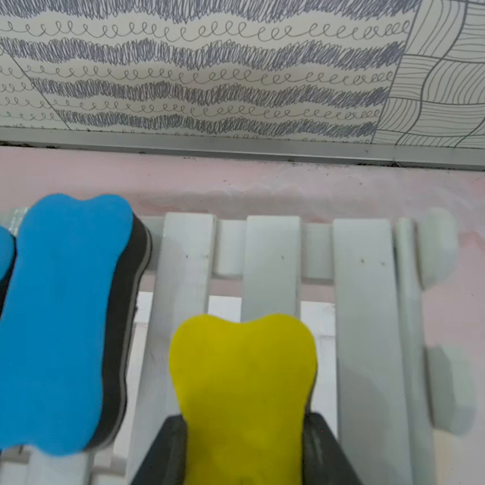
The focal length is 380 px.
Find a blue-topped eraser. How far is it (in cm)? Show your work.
Pixel: (46, 396)
Edges: (2, 314), (130, 335)
Span in the image = sqrt((130 - 2)**2 + (335 - 314)**2) = 130 px
Real span ~ 3.8 cm
Distance = focal length * real span / span in the image = 380 * 3.8 / 130 = 11.1 cm
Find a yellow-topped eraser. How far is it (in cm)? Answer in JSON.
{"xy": [242, 368], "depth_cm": 9.3}
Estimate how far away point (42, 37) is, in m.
0.392
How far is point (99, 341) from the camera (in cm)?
10.8
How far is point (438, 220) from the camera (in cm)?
11.4
